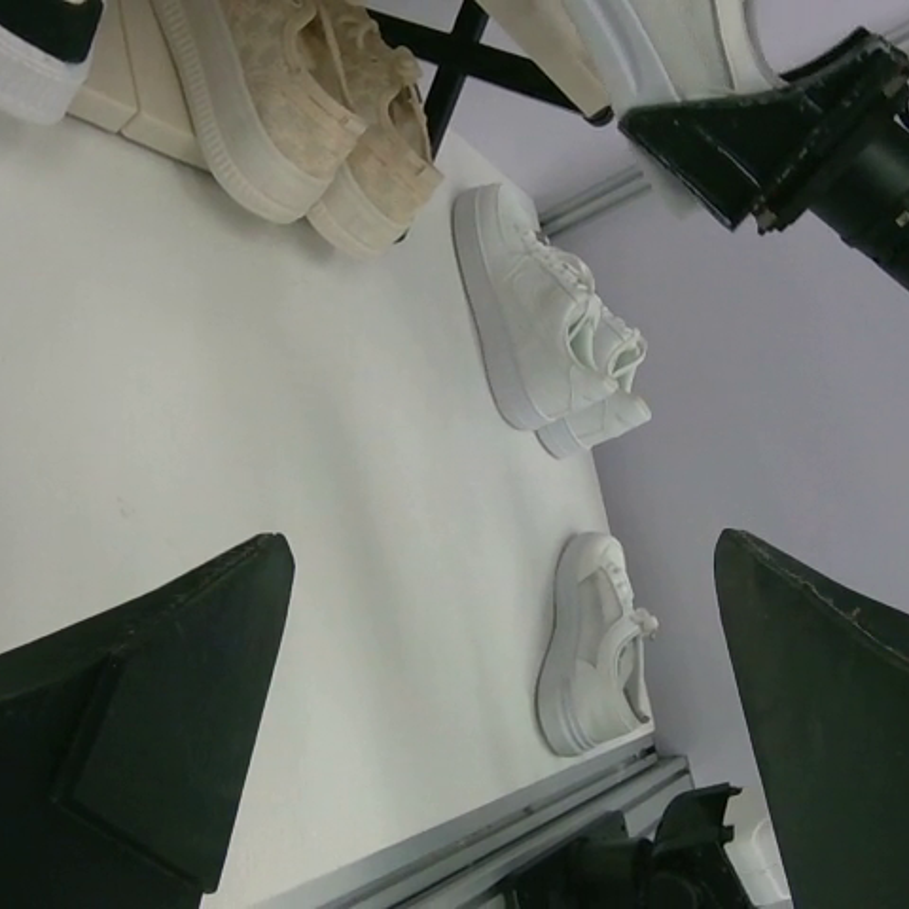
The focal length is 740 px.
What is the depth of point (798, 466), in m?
0.851
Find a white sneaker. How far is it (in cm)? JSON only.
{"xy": [622, 349], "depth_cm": 79.4}
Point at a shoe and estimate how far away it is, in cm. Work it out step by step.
Location: (591, 695)
Edges: (550, 642), (643, 647)
Apparent span = √((643 − 550)² + (647 − 642)²) = 93 px
True span ≈ 8.3 cm
Depth = focal length × true span ÷ apparent span = 740 × 8.3 ÷ 93 = 66.0 cm
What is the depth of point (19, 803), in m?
0.068
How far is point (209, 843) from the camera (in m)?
0.110
